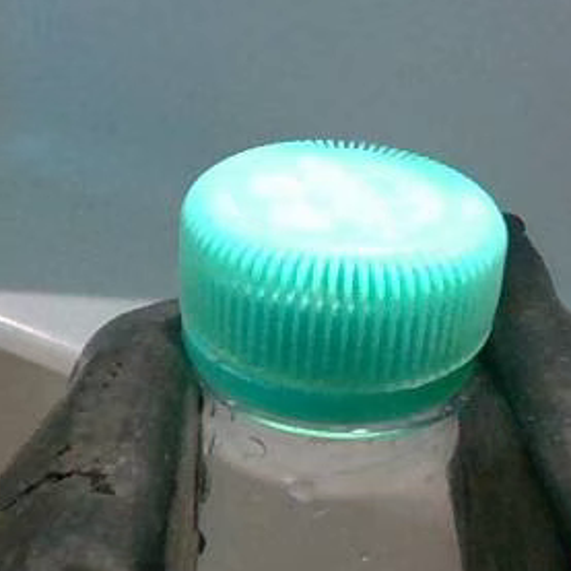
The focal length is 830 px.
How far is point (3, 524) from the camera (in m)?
0.061
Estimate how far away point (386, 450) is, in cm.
7.7
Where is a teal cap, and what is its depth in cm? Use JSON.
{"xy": [343, 260], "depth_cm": 6.9}
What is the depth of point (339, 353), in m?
0.071
